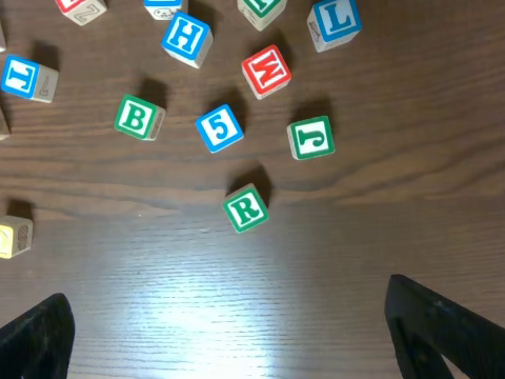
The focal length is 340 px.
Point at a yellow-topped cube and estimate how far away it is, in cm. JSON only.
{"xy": [6, 231], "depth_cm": 30.6}
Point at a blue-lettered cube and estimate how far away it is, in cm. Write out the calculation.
Location: (186, 42)
Edge pixels: (178, 59), (197, 20)
Size in the image = sqrt((197 - 178)^2 + (59 - 20)^2) = 43 px
True size ≈ 3.3 cm
Depth = focal length * true size / size in the image = 340 * 3.3 / 43 = 26.1 cm
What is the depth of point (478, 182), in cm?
29.3
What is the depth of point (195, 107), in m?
0.306
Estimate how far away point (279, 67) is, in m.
0.266
